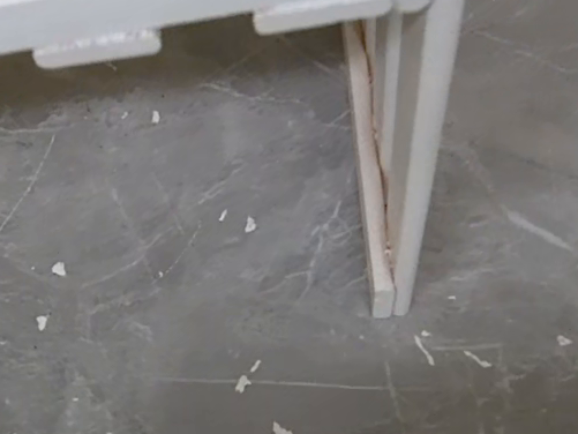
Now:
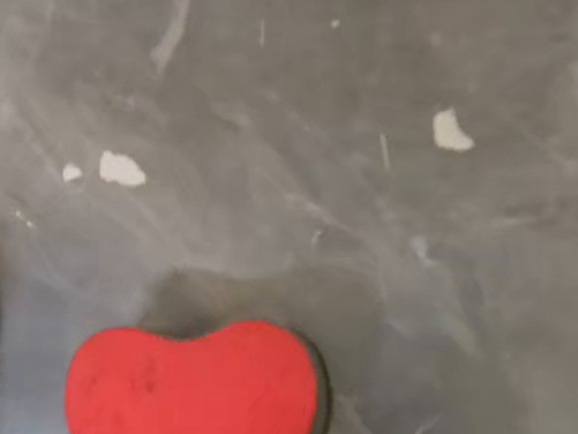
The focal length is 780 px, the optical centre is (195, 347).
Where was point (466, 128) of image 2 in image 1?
out of view
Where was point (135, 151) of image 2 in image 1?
out of view
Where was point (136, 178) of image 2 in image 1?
out of view
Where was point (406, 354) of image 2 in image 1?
out of view
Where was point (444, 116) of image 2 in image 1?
out of view
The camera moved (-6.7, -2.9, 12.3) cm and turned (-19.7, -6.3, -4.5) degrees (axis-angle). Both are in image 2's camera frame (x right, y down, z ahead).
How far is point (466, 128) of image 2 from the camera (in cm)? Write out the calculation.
In image 1: out of view, so can't triangulate
Depth: about 11.9 cm
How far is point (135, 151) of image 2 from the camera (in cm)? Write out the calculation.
In image 1: out of view, so can't triangulate
Depth: about 13.3 cm
